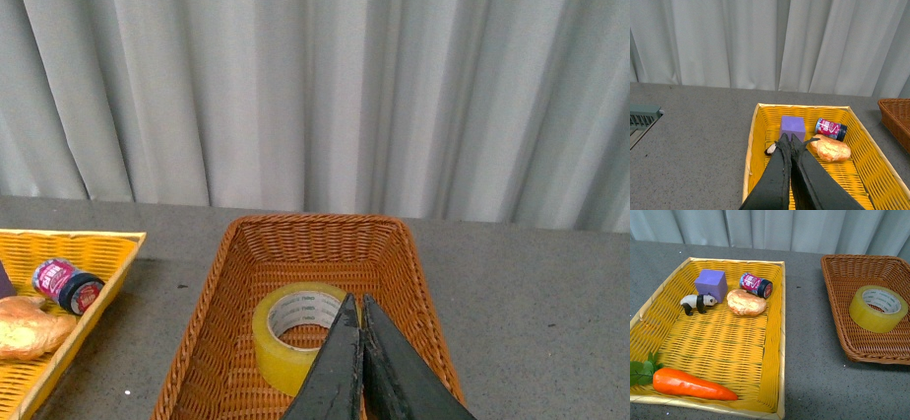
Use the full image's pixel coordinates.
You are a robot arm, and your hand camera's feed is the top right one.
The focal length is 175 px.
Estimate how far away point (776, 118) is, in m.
0.530
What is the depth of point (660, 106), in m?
0.592
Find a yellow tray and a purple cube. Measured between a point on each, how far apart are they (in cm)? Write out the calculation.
Yellow tray: pixel (753, 145), depth ≈ 38.6 cm
Purple cube: pixel (793, 127), depth ≈ 43.0 cm
Difference across the image ≈ 10.0 cm
Depth difference = 43.0 - 38.6 = 4.4 cm
Straight-line distance = √(difference across the image² + depth difference²) = √(10.0² + 4.4²) = 10.9 cm
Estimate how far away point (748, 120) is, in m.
0.553
